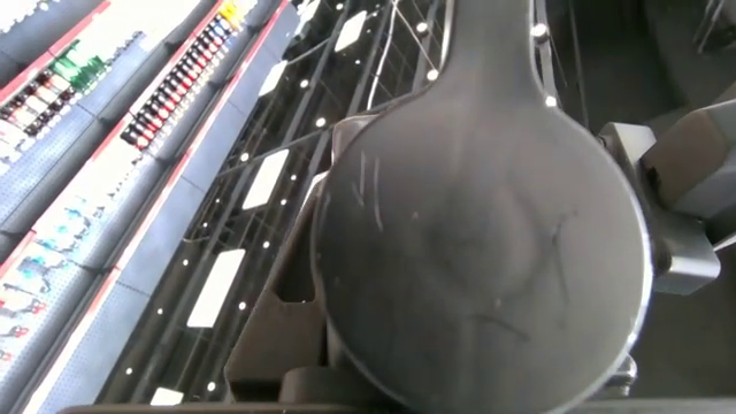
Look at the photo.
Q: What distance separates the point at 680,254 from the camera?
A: Around 7.4 in
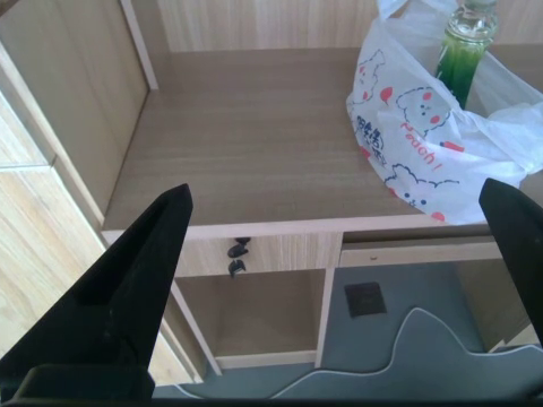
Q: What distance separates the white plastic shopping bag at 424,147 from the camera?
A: Around 16.8 in
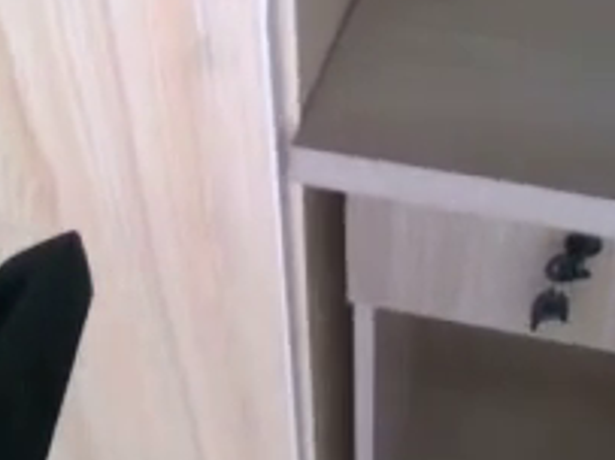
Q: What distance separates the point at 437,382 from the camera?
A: Around 45.1 in
